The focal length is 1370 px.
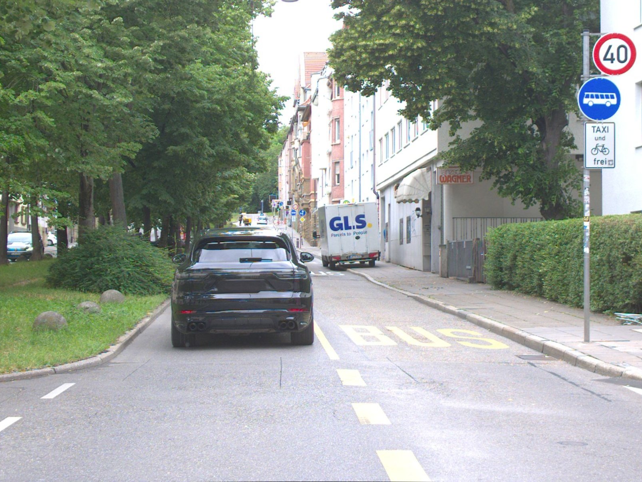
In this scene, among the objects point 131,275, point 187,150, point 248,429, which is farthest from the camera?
point 187,150

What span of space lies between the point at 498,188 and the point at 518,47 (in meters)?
11.6

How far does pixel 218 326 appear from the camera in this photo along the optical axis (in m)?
17.9

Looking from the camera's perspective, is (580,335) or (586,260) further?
(586,260)

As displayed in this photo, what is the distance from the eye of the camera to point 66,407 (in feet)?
40.7

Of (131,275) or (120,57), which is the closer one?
(120,57)

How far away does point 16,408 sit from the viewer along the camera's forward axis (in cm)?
1234

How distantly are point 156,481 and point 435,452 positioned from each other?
2.17 metres

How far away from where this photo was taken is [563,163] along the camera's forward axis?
39.4 meters

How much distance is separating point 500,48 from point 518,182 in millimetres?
3856

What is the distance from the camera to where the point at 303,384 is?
14.4 meters

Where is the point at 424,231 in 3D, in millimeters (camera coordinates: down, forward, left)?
(-369, 55028, -4152)

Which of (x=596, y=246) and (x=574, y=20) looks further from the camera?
(x=574, y=20)

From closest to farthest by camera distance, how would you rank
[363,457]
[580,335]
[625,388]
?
[363,457] < [625,388] < [580,335]

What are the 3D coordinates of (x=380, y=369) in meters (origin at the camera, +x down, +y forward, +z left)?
(1.51, 16.24, -0.71)

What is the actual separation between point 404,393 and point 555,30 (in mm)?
28603

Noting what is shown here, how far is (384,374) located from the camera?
15.6 m

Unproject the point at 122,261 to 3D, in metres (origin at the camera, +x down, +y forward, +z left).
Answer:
(0.45, 30.17, 4.37)

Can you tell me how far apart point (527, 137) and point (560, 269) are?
11.0 m

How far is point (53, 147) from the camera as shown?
86.3 feet

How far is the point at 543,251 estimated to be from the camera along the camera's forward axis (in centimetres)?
3117

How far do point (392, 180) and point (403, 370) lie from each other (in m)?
52.0

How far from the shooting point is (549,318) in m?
25.1
